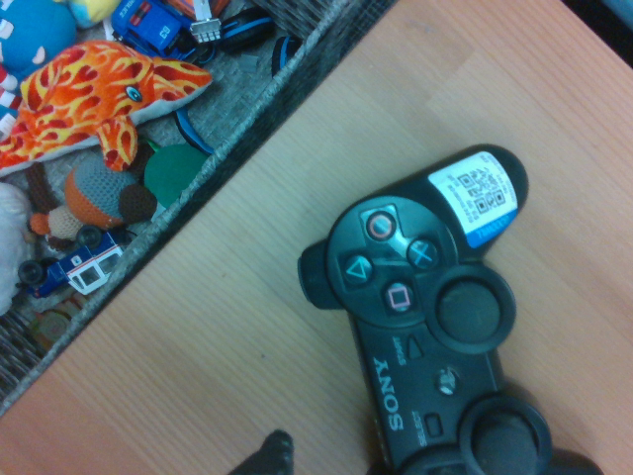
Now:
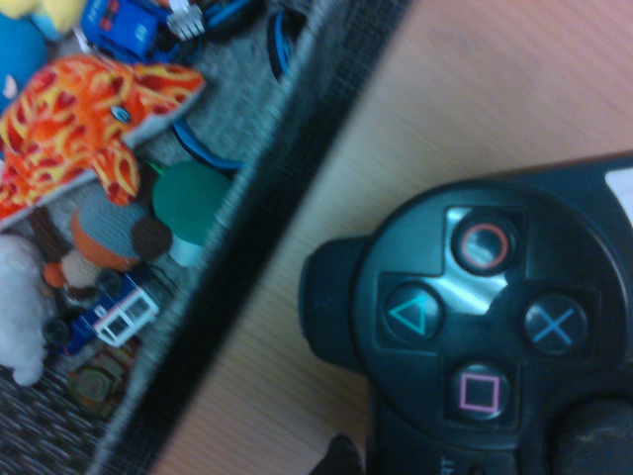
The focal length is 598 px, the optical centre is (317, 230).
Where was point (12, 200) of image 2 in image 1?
[15, 152]
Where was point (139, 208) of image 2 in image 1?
[131, 177]
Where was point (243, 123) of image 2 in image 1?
[237, 121]
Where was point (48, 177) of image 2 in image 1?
[55, 137]
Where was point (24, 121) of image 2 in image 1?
[46, 84]
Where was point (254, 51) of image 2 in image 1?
[259, 66]
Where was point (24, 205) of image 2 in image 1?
[25, 158]
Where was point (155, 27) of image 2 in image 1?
[178, 30]
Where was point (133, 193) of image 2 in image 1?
[128, 162]
